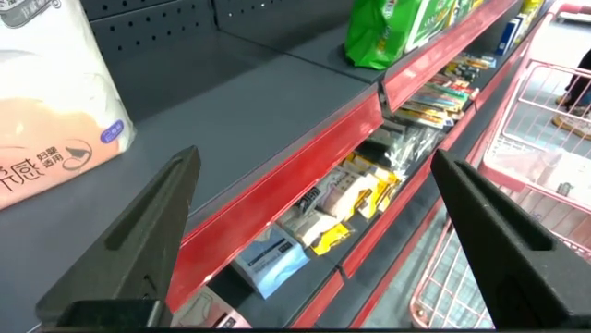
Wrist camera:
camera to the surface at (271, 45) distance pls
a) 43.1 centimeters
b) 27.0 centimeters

a

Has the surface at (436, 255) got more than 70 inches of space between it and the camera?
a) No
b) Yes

a

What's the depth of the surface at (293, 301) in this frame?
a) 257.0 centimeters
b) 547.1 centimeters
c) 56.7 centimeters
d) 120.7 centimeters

c

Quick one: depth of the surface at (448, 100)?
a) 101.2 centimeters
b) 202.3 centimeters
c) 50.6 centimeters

a

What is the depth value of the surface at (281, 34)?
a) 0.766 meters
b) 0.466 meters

b

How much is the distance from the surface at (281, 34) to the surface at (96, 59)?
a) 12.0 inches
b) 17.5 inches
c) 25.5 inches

a

